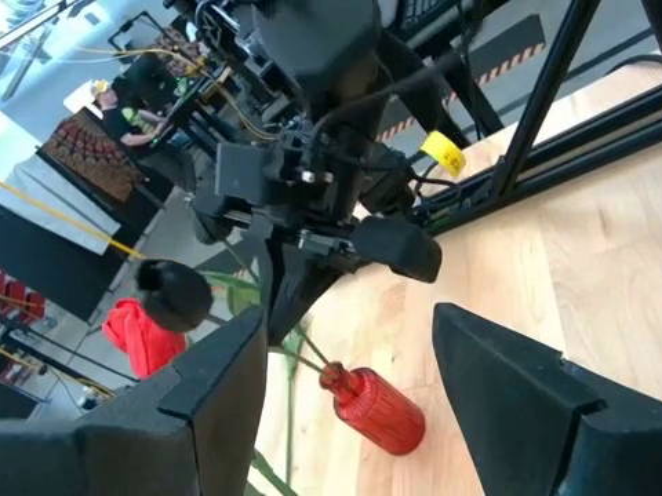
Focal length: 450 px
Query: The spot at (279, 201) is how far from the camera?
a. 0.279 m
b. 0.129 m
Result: a.
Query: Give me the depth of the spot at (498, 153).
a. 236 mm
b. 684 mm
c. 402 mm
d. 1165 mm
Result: b.
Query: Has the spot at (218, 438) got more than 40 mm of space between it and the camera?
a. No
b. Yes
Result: b.
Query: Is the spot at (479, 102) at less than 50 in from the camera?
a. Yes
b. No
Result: b.
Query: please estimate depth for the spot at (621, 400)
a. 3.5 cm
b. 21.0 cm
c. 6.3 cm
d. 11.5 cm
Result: c.
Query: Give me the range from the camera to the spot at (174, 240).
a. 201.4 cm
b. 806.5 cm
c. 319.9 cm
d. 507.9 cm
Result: d.
